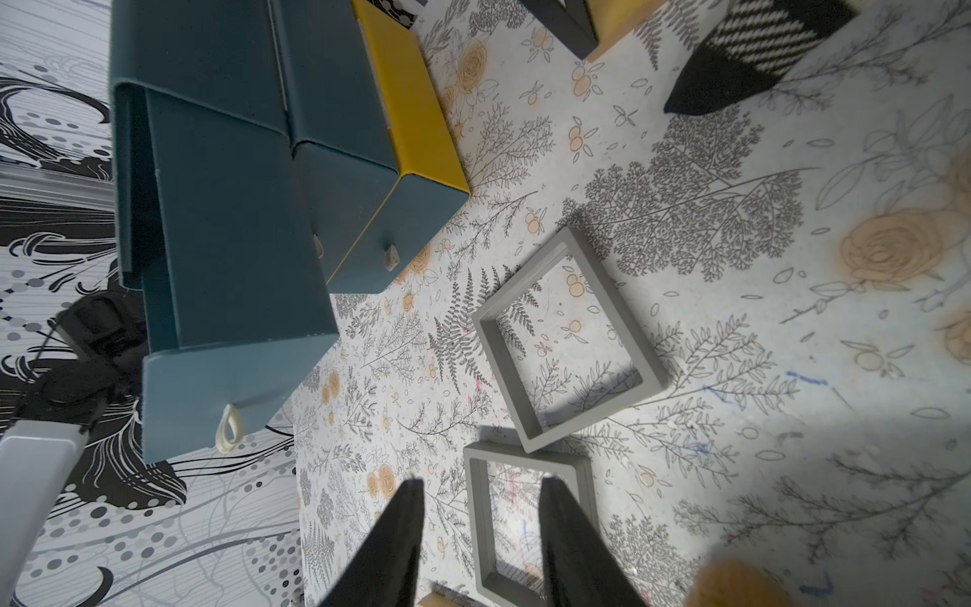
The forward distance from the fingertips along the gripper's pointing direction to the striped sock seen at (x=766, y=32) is 0.119 metres.
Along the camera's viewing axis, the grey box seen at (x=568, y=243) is 0.223 metres out.
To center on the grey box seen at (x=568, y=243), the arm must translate right.
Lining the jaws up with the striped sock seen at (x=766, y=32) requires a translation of 0.123 metres right and 0.120 metres up.
